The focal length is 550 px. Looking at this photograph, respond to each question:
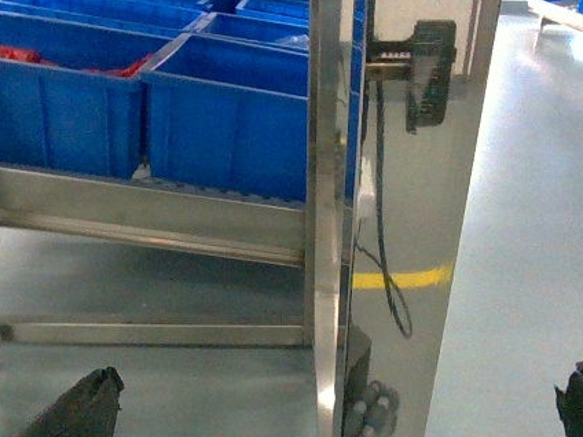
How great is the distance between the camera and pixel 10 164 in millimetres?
859

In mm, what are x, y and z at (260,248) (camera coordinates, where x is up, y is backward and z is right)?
(-50, -904, -51)

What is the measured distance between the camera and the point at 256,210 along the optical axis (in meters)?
0.869

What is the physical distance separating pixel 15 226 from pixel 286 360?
0.504 m

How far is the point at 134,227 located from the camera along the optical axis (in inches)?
34.99

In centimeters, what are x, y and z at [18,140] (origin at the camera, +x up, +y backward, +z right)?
(12.2, -87.7, -43.2)

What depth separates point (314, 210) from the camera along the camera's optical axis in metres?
0.760

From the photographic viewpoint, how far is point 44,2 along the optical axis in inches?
56.31

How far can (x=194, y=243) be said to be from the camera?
90.2cm

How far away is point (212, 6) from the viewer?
184.7 centimetres

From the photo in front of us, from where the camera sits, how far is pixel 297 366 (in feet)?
3.075

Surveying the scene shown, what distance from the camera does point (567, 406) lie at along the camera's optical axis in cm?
9.7

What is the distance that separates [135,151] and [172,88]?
130 millimetres

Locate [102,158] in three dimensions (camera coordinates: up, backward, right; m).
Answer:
(0.095, -0.887, -0.302)

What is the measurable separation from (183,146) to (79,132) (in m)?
0.162
